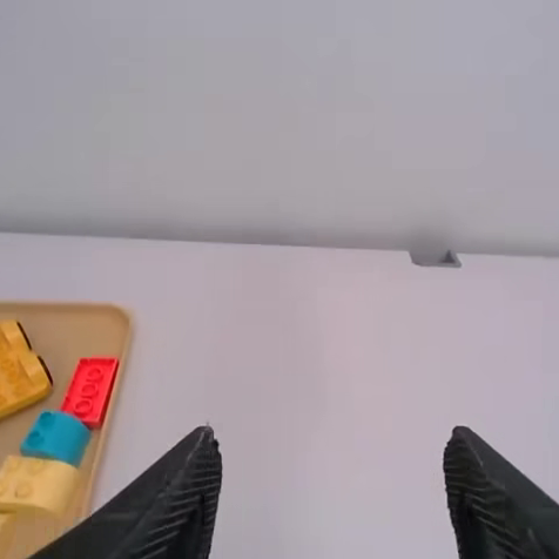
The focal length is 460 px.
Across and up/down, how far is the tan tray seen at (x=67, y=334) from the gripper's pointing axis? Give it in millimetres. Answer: In the gripper's own frame, pointing the fingers straight at the tan tray seen at (x=67, y=334) calls for a shift of 246 millimetres to the left and 157 millimetres down.
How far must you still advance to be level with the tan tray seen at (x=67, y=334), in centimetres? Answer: 29.6 centimetres more.
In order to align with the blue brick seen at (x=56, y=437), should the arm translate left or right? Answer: Left, as far as I can tell.
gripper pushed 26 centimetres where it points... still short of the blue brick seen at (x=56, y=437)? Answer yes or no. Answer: No
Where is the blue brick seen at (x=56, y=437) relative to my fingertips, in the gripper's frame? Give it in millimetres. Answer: You'd move 196 millimetres to the left, 171 millimetres down and 177 millimetres forward.
